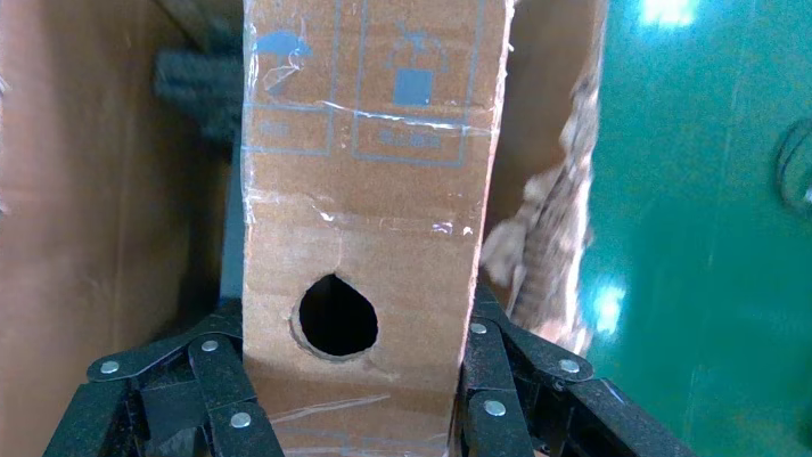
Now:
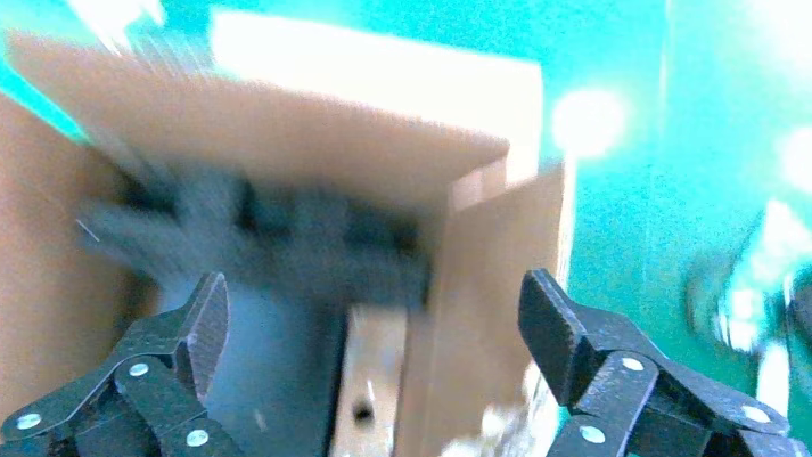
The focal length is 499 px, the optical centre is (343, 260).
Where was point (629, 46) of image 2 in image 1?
out of view
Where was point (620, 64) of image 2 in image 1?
out of view
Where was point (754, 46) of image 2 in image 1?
out of view
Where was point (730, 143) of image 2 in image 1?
out of view
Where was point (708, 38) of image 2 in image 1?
out of view
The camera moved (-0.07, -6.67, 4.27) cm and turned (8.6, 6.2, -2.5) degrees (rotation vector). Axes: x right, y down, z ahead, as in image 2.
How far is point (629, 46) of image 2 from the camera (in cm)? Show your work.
In image 1: out of view, so can't triangulate
Estimated depth ≈ 42.0 cm
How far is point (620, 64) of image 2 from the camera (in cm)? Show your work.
In image 1: out of view, so can't triangulate
Estimated depth ≈ 41.9 cm
